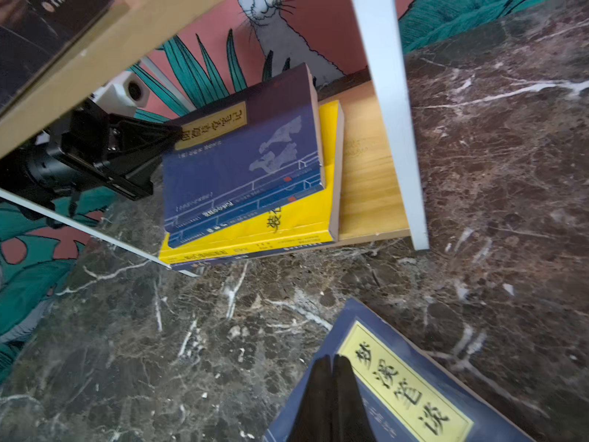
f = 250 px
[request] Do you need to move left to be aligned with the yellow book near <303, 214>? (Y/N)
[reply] Y
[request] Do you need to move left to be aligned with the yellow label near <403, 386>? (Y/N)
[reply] N
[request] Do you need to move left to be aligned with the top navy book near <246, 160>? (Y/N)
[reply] Y
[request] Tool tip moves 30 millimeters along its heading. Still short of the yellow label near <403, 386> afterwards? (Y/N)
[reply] Y
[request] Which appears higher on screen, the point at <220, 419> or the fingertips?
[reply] the fingertips
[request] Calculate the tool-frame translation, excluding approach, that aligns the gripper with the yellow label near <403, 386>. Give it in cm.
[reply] right by 5.3 centimeters and down by 8.0 centimeters
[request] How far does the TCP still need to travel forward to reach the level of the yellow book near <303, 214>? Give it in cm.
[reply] 13.0 centimeters
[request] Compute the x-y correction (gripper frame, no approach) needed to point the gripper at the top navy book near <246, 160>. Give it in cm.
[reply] left by 7.7 centimeters and up by 3.4 centimeters
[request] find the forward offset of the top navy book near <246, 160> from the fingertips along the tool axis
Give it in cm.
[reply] 18.3 centimeters
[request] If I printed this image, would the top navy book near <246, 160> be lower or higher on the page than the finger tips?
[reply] higher
